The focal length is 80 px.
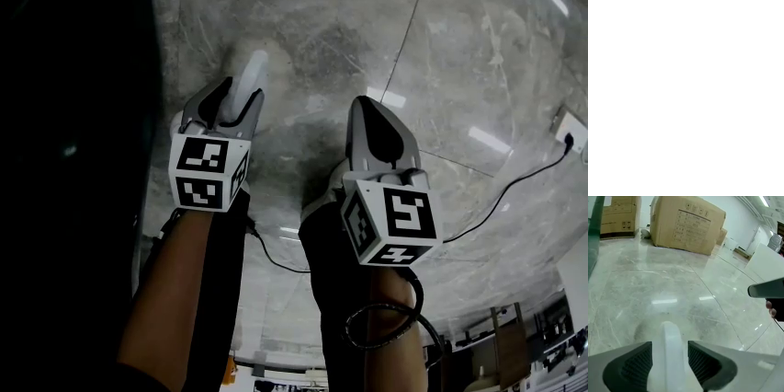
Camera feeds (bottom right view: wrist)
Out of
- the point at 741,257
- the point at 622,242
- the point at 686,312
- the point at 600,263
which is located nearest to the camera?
the point at 686,312

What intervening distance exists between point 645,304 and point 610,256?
400 mm

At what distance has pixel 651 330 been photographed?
161mm

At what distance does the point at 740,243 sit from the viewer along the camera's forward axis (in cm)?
419.5

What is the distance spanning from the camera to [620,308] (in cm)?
16.7

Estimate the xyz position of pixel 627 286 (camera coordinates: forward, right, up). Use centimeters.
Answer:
(22.4, -18.3, 2.8)

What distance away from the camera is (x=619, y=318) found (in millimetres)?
148

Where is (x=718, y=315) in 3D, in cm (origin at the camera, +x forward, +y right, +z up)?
(26.6, 10.8, -6.9)

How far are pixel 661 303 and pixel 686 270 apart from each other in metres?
0.250

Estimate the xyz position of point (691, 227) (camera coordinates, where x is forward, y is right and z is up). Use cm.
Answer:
(56.0, 5.5, 50.4)

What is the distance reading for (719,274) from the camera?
0.525 metres

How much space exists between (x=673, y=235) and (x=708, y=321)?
2.085 feet

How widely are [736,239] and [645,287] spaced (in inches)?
216.74

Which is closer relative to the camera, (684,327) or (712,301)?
(684,327)

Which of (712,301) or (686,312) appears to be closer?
(686,312)

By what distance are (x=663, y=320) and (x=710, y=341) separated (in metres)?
0.129

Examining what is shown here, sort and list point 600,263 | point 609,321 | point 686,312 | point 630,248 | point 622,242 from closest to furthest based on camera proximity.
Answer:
1. point 609,321
2. point 686,312
3. point 600,263
4. point 630,248
5. point 622,242

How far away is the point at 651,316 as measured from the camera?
186 mm

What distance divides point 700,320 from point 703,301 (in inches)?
3.25

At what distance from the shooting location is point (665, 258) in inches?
17.87

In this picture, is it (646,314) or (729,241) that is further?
(729,241)

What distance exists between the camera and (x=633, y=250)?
0.434 m

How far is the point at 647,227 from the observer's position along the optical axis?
1.859 metres
